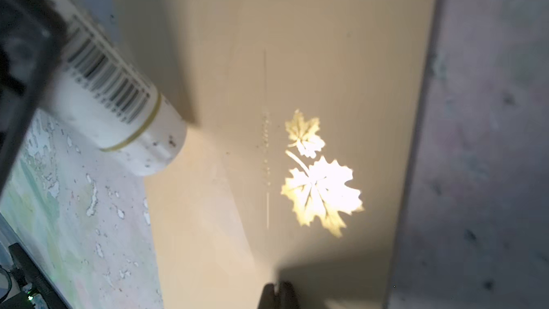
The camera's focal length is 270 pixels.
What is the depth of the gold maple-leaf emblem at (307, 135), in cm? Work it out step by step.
Physical span ≈ 1.1 cm
Edges: (285, 127), (324, 142)
Span in the image = √((324 - 285)² + (142 - 127)²) = 42 px
Depth = focal length · physical span / span in the image = 270 · 1.1 / 42 = 7.1 cm
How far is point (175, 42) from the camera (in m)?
0.091
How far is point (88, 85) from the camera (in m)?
0.066
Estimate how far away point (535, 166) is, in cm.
5.0
